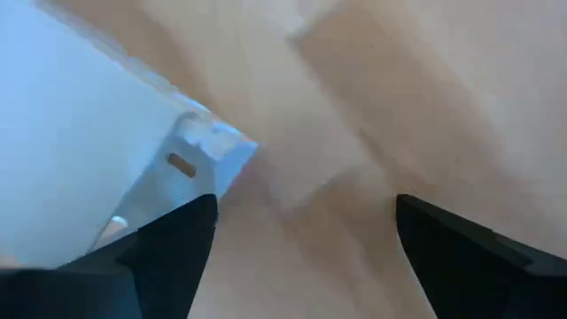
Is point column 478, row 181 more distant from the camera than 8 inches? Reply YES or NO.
NO.
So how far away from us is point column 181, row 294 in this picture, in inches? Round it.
Around 3 inches.
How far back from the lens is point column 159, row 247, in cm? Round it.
Around 7 centimetres.
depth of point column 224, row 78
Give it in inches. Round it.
Around 4 inches.
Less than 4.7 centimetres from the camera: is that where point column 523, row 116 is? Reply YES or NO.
NO.
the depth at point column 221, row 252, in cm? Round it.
Around 11 centimetres.
